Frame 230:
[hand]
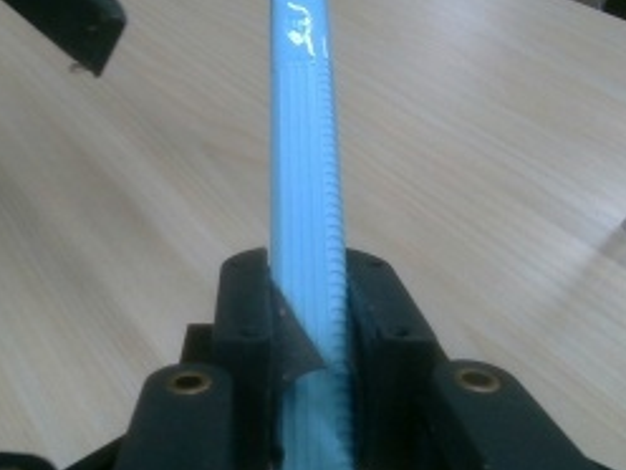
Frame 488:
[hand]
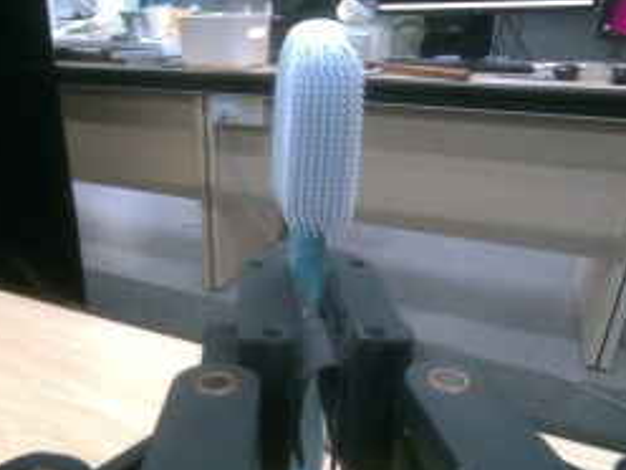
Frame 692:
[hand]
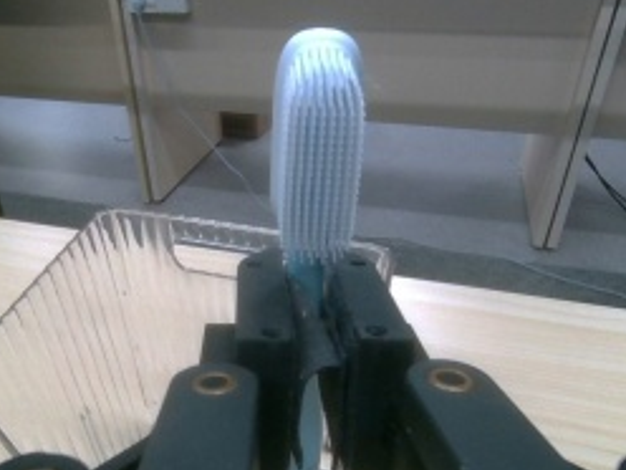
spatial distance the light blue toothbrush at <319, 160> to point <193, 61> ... 1.425 m
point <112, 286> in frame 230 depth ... 0.211 m
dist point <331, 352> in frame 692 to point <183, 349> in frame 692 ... 0.156 m
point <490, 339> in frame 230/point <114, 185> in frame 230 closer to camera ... point <490, 339> in frame 230
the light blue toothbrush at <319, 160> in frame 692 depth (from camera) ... 0.087 m
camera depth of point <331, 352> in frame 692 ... 0.084 m
